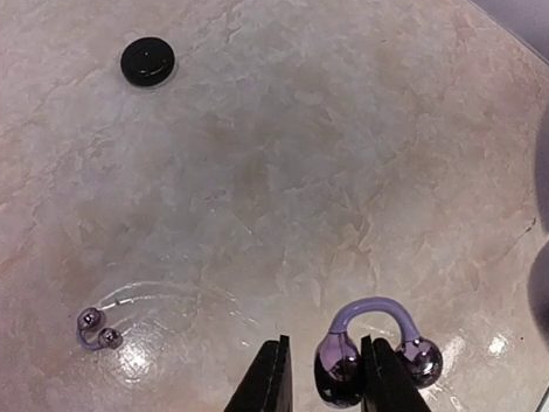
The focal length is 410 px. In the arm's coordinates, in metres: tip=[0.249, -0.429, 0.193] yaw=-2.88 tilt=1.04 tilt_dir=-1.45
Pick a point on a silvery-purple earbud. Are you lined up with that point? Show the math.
Silvery-purple earbud: at (91, 319)
Going straight down, the gripper lands at: (325, 355)
Offset right in the image ≈ -0.115 m
Offset up in the image ≈ 0.023 m
Image right, in the arm's axes = (cos(yaw), sin(yaw)) = (cos(-2.88), sin(-2.88)) = (-0.966, -0.259)
Image up, in the arm's axes = (-sin(yaw), cos(yaw)) = (0.259, -0.966)
Move = offset right * image right + offset up * image up = -0.115 * (-0.966, -0.259) + 0.023 * (0.259, -0.966) = (0.117, 0.008) m
New position = tip + move = (0.249, -0.429) + (0.117, 0.008) = (0.366, -0.421) m
Distance to move = sqrt(0.117^2 + 0.008^2) = 0.117 m
Lined up (within 0.02 m)? 0.117 >= 0.02, so no
